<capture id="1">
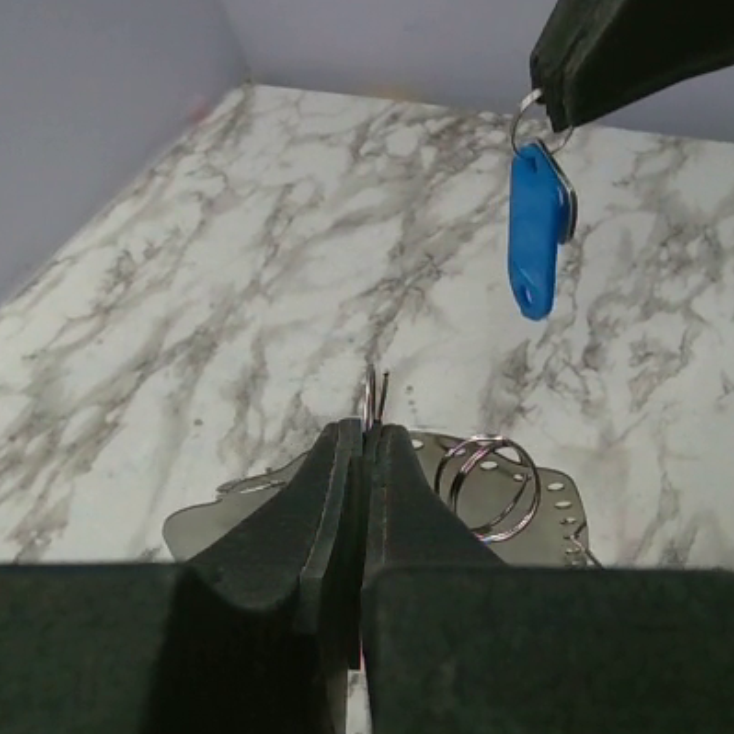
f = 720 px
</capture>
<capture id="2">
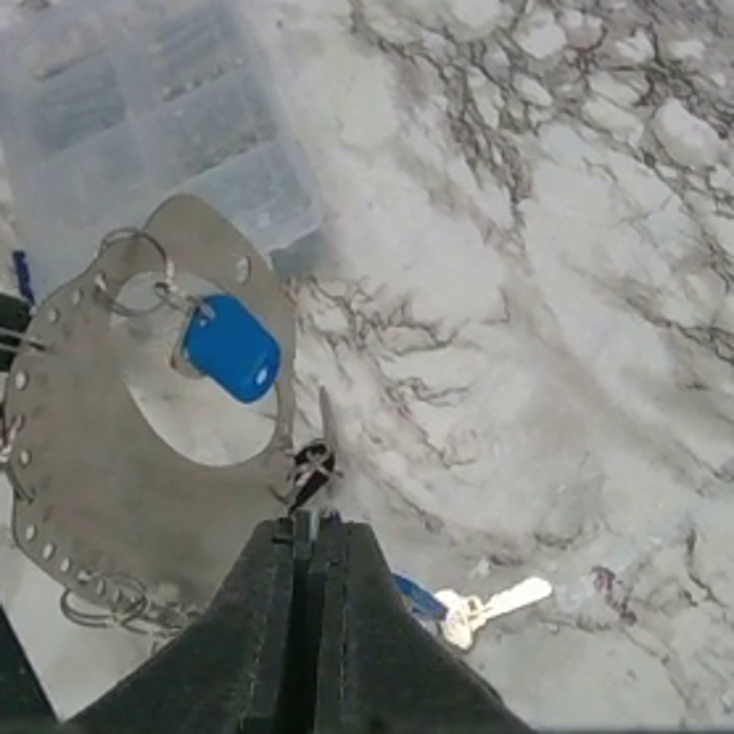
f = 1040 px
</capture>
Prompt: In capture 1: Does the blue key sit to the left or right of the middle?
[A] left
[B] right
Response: B

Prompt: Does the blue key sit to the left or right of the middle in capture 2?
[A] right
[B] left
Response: B

